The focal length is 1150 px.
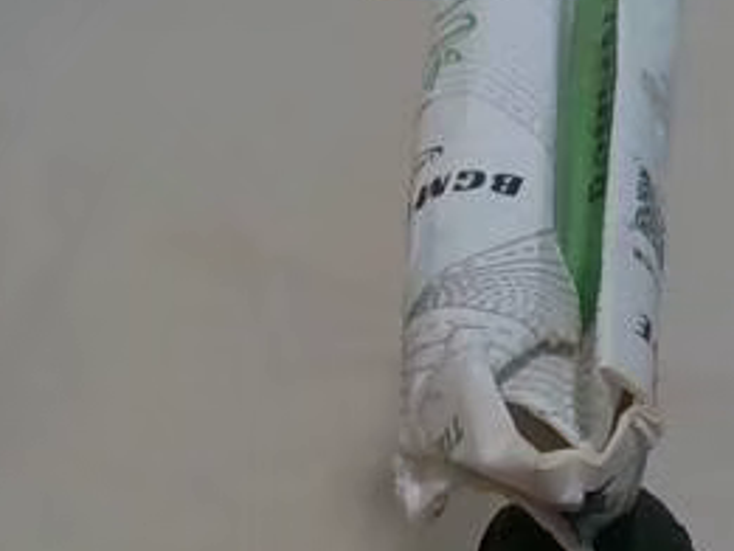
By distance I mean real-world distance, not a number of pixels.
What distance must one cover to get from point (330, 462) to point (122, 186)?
0.534 feet

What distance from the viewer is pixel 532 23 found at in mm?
140

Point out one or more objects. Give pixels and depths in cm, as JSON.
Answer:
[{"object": "folded white-and-green printed wrapper", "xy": [532, 184], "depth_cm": 12.0}]

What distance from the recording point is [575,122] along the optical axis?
13.3cm

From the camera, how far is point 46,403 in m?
0.35

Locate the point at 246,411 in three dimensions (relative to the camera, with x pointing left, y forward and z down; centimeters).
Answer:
(3.3, 32.5, 3.8)

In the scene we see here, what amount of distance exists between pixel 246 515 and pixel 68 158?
0.20 m

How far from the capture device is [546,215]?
0.12 m

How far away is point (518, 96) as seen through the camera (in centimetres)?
13.1

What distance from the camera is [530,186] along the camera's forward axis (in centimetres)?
12.0

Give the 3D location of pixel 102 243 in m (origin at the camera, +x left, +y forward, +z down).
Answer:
(0.088, 0.403, -0.010)

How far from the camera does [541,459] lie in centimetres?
8.3

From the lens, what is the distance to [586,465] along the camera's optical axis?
0.08 m
